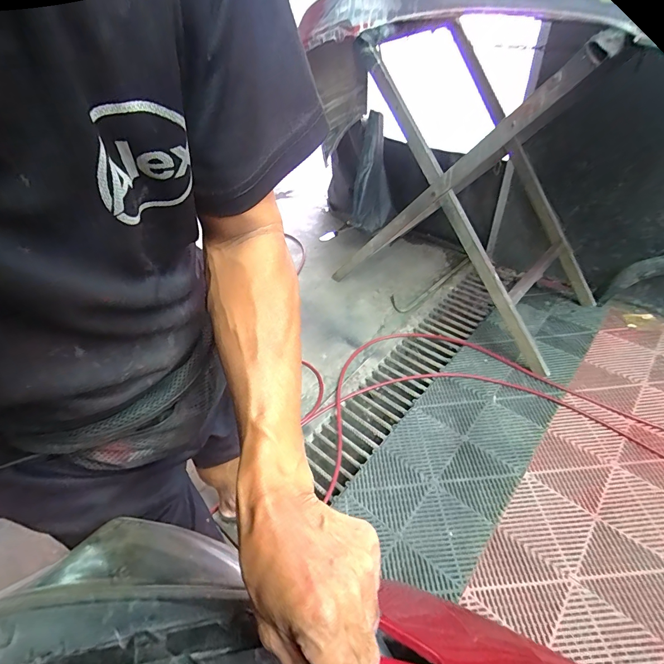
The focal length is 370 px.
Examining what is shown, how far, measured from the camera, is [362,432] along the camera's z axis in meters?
1.334

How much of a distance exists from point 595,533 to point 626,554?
7.9 cm

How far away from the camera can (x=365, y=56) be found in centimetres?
119.7

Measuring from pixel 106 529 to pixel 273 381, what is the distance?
0.287 m

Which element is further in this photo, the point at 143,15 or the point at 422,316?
the point at 422,316

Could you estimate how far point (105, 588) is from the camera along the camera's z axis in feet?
1.150

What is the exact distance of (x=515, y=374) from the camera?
1431mm

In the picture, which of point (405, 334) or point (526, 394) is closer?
point (526, 394)

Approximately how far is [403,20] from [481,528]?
5.356 ft

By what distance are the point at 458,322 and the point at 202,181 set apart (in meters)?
1.584

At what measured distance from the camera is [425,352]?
5.239ft

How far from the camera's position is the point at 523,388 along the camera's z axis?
1.387 metres

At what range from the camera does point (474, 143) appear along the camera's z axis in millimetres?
1430

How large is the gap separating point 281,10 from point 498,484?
1.257 metres

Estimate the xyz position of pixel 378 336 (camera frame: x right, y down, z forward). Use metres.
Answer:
(0.207, 0.019, 1.635)

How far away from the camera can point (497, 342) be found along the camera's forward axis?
151.7 centimetres

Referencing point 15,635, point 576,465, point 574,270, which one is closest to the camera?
point 15,635

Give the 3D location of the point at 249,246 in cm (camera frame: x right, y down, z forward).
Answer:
(-6.9, -7.1, 30.7)

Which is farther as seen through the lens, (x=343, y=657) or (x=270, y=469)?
(x=270, y=469)

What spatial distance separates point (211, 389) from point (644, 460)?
139.1cm

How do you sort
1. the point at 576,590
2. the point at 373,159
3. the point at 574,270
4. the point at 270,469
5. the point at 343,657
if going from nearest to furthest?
the point at 343,657 → the point at 270,469 → the point at 576,590 → the point at 574,270 → the point at 373,159

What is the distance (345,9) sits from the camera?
1.254 m

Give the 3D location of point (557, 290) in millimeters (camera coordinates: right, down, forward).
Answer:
(1062, -192, 1739)
